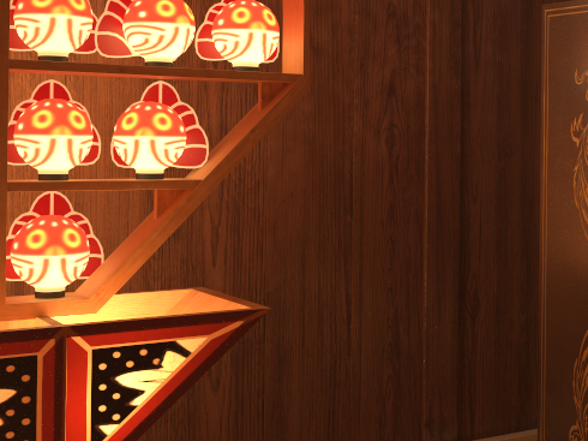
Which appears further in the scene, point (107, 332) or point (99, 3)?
point (99, 3)

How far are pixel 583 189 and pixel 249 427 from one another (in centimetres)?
123

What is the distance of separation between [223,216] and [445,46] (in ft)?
2.80

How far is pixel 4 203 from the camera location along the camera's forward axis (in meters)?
2.00

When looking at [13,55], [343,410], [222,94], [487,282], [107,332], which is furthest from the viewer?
[487,282]

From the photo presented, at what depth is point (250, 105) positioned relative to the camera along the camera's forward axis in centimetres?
288

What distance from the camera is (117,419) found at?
78.6 inches

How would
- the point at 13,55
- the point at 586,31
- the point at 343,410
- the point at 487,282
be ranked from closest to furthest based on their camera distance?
the point at 586,31
the point at 13,55
the point at 343,410
the point at 487,282

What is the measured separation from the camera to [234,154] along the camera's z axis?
7.20ft

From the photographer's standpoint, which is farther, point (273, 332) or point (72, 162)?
point (273, 332)

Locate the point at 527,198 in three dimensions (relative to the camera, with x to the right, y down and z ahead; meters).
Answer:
(0.74, -0.07, 3.33)

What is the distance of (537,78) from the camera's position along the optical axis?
131 inches

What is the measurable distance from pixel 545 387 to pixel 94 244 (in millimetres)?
985

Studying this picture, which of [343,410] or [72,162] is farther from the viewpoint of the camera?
[343,410]

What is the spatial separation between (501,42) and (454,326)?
2.92 ft

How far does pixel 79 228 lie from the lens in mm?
2098

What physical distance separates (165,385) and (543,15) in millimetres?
1084

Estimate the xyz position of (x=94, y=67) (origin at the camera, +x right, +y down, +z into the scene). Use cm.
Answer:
(-37, -29, 206)

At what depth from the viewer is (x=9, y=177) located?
2627 millimetres

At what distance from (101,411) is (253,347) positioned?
3.23ft

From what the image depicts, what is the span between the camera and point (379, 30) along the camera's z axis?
3.05 m

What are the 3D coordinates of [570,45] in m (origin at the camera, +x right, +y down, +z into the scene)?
(0.58, -0.37, 2.16)

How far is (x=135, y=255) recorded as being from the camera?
2119 millimetres
